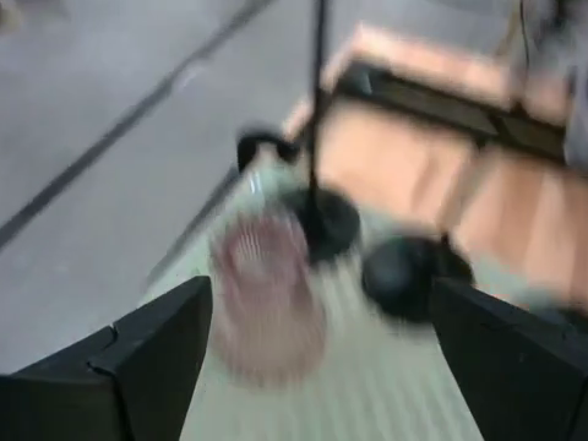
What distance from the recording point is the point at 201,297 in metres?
0.095

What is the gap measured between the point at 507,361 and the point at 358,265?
173 mm

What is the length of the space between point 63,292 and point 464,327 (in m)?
1.444

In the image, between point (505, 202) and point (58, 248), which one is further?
point (58, 248)

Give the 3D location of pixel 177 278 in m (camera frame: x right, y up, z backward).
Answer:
(-0.074, -0.037, -0.249)

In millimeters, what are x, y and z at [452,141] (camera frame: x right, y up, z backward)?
(199, 99, -501)

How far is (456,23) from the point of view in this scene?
2.201 meters

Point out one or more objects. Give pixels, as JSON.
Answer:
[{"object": "pink glass candle stick holder", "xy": [265, 300]}]

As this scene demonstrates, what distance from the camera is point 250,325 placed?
195 mm

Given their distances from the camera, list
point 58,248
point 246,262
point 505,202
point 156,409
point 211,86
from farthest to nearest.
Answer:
point 211,86 > point 58,248 > point 505,202 > point 246,262 > point 156,409

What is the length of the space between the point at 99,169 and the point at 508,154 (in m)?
1.524

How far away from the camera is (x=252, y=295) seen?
0.595 ft

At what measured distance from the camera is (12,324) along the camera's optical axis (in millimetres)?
1209

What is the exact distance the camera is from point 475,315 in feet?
0.280

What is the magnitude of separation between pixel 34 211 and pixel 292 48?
56.64 inches

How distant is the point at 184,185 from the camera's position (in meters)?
1.544

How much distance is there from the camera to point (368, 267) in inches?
9.44

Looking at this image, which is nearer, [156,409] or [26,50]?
[156,409]
